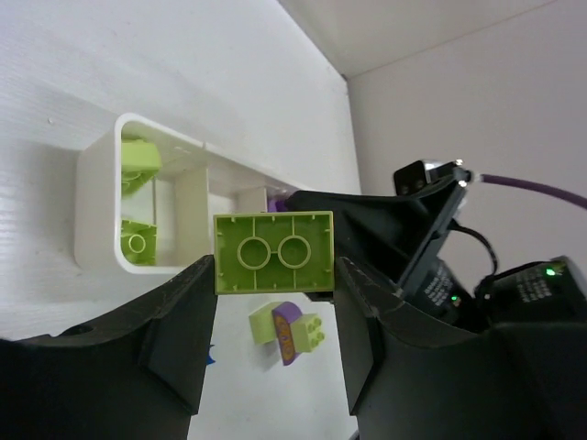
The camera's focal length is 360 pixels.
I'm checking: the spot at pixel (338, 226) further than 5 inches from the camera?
yes
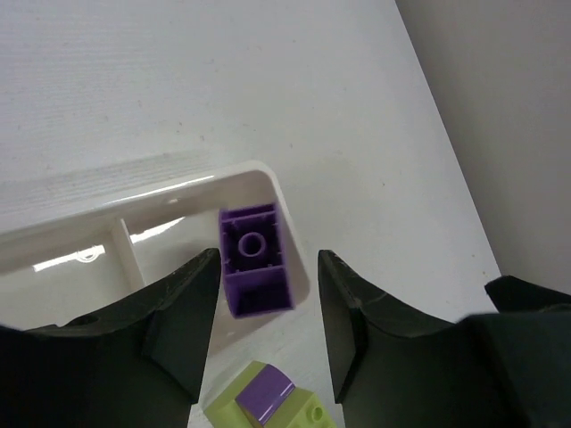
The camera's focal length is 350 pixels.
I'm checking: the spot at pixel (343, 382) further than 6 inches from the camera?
no
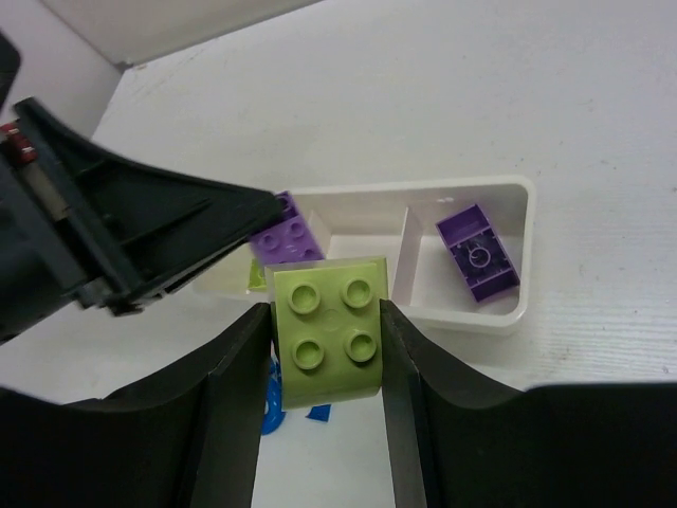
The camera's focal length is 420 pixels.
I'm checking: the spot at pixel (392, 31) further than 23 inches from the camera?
no
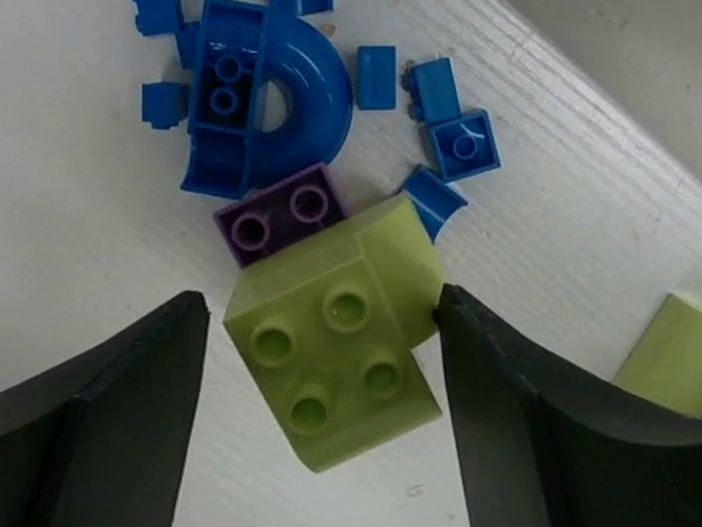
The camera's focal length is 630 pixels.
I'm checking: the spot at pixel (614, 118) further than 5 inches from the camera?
yes
